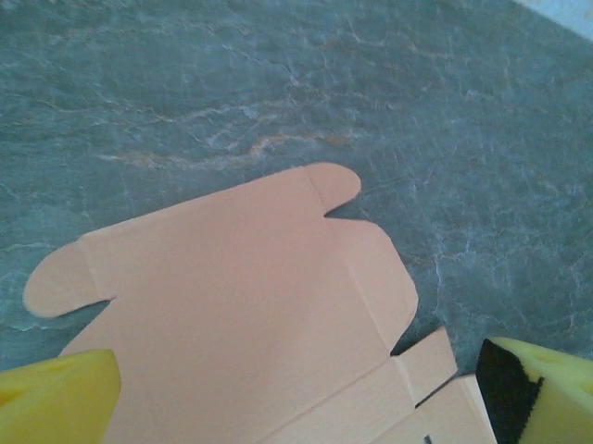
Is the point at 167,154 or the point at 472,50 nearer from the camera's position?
the point at 167,154

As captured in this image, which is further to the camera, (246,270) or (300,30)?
(300,30)

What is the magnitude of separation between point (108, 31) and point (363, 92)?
0.190 metres

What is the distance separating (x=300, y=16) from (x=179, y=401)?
0.962ft

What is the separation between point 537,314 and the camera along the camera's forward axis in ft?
0.965

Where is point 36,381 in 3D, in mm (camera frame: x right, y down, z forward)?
(-49, 30, 69)

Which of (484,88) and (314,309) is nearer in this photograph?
(314,309)

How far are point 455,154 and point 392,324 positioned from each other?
161mm

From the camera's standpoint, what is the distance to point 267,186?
24.7 cm

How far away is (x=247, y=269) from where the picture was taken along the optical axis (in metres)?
0.224

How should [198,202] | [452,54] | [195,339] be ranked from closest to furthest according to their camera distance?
1. [195,339]
2. [198,202]
3. [452,54]

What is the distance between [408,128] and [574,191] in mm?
190

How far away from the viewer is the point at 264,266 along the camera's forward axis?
0.228m

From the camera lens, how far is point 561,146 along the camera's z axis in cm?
36.1

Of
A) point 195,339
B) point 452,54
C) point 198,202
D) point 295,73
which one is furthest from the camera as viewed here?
point 452,54

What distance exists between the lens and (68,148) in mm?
213

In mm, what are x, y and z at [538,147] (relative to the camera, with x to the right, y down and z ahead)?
(239, -73, 350)

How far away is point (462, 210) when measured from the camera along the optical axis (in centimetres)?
29.8

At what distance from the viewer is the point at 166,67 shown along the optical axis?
24.7 centimetres

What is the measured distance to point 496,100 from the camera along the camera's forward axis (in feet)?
1.140

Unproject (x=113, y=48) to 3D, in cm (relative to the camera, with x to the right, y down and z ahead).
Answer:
(-11.8, -11.5, 23.8)

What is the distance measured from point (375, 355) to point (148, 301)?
0.145 metres

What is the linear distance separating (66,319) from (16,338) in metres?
0.023
